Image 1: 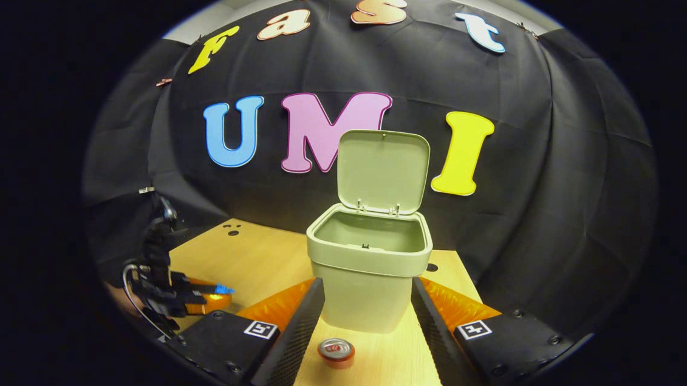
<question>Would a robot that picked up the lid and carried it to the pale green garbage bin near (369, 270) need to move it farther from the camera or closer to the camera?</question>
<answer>Closer</answer>
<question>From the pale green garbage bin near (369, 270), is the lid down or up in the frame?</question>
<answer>Up</answer>
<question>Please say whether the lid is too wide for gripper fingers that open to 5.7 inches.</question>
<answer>Yep</answer>
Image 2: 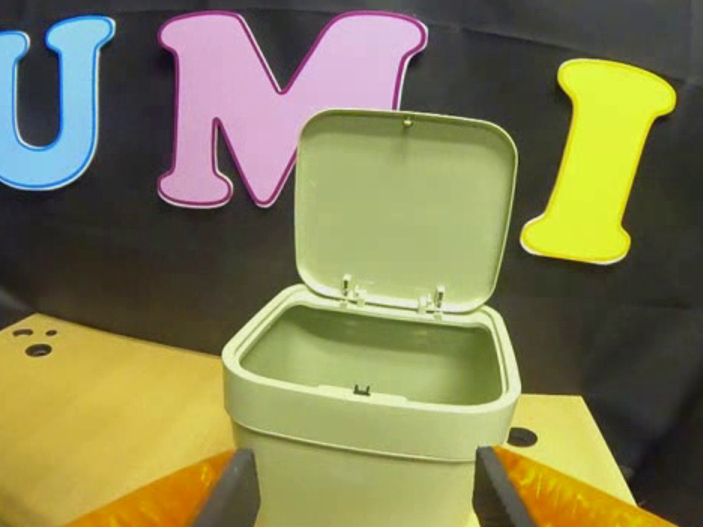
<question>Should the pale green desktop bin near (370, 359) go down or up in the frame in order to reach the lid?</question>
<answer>Up</answer>
